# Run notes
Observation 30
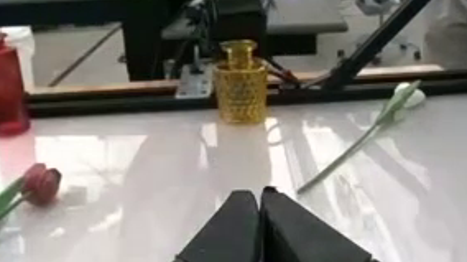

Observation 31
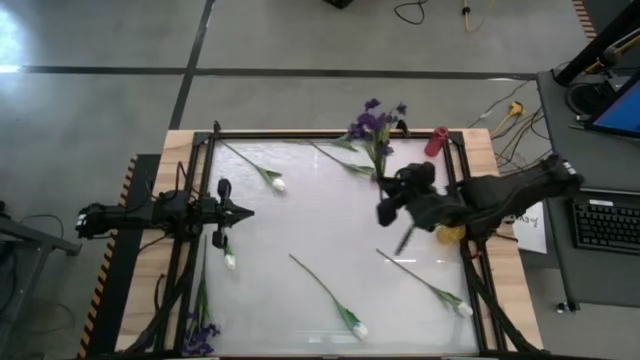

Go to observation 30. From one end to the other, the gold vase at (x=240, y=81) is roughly 0.095 meters.
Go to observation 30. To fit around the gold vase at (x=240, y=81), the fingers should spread 0.059 meters.
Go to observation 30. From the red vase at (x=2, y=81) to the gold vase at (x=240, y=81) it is 0.317 meters.
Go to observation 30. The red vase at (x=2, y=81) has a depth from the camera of 0.685 meters.
